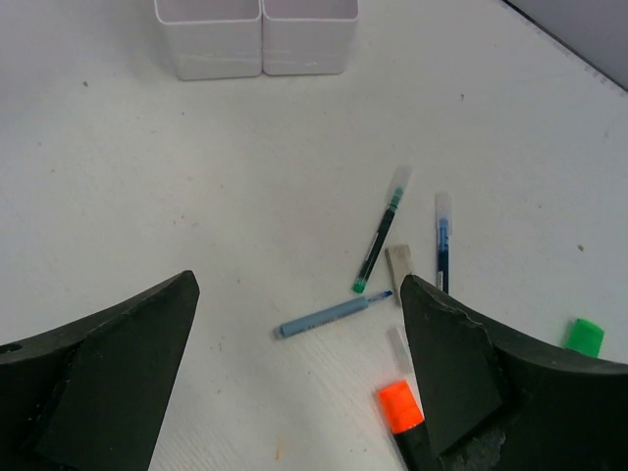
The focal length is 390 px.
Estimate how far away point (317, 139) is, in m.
0.40
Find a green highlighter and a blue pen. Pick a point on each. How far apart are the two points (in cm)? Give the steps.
Green highlighter: at (585, 338), depth: about 32.9 cm
Blue pen: at (326, 316), depth: about 32.1 cm
Difference in the image plane: about 22.6 cm
Depth difference = 32.9 - 32.1 = 0.8 cm
Total distance = sqrt(difference in the image plane^2 + depth difference^2) = sqrt(22.6^2 + 0.8^2) = 22.6 cm
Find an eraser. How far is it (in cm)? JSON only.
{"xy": [397, 254], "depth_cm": 34.5}
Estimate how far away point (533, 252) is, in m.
0.37
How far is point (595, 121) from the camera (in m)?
0.45
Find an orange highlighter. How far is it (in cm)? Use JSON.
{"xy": [404, 417], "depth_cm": 28.9}
